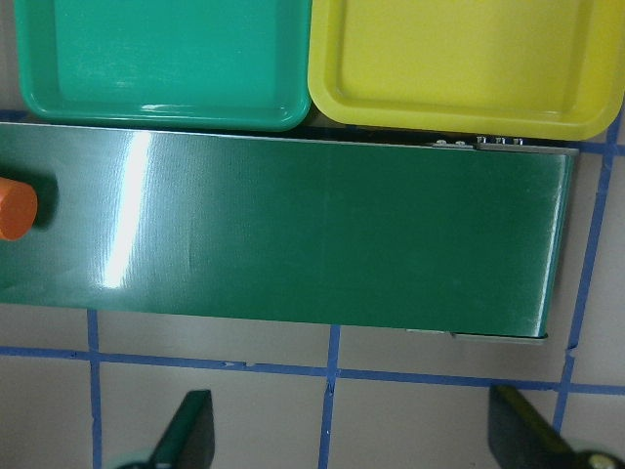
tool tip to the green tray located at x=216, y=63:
339 millimetres
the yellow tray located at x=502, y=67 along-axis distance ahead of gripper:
262 millimetres
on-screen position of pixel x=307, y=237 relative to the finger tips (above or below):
above
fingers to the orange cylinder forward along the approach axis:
195 millimetres
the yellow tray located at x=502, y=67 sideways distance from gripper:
153 millimetres right
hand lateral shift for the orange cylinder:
240 millimetres left
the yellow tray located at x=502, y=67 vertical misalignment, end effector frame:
177 millimetres up
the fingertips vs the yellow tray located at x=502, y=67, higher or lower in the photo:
lower
